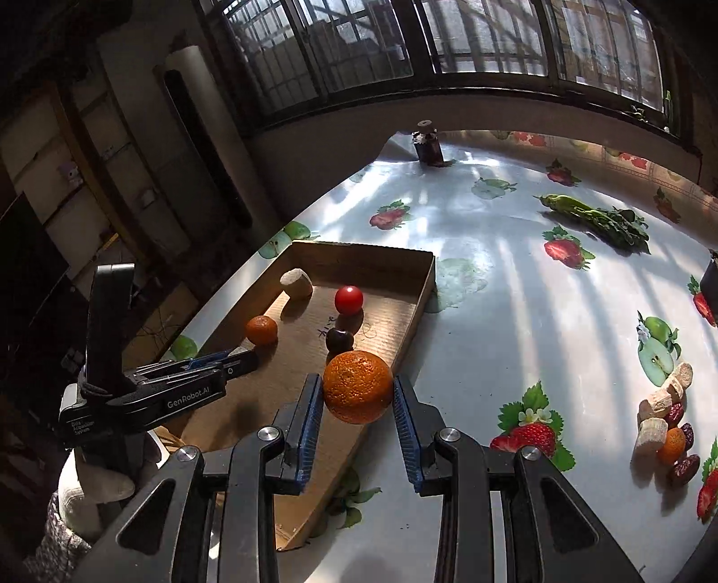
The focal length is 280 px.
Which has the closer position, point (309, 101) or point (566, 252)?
point (566, 252)

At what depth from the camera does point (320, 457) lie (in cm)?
19.8

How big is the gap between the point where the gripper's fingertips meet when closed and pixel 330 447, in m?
0.107

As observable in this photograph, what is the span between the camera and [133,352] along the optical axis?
4.026 ft

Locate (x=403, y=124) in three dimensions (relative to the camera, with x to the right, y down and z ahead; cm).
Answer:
(23.0, -87.8, 108.1)

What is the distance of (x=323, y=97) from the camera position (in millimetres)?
1258

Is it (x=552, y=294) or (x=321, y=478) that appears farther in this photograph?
(x=552, y=294)

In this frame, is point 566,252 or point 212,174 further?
point 212,174

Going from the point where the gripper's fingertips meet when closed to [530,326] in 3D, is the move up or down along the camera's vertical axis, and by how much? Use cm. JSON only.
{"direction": "up", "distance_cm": 2.1}

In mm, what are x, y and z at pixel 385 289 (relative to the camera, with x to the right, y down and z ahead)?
(33, -22, 301)

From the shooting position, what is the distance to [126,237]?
1.317 meters

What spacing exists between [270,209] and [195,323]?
5.803ft

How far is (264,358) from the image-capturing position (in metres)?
0.284

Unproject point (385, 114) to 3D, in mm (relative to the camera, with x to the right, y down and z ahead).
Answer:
(149, -940, 1075)

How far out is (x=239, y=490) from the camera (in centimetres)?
5.4

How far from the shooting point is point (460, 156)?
0.512 metres

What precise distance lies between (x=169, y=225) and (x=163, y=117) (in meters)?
0.779

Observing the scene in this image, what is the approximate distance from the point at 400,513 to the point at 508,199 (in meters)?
0.437

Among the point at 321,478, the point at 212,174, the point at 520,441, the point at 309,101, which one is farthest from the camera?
the point at 212,174

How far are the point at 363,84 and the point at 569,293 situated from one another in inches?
58.97

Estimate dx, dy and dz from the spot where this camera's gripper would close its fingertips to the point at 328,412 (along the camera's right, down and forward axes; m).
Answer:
(-0.024, 0.051, 0.094)

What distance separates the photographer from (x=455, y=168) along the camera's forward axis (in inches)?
18.94

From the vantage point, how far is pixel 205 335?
1.085 feet

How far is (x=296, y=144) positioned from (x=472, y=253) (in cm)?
160.7

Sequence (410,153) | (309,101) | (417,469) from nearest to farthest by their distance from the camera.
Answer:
(417,469)
(410,153)
(309,101)

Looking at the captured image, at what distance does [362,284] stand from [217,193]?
1.818 m

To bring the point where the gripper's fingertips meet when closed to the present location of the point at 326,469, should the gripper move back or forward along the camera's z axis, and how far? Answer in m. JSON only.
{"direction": "forward", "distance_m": 0.061}
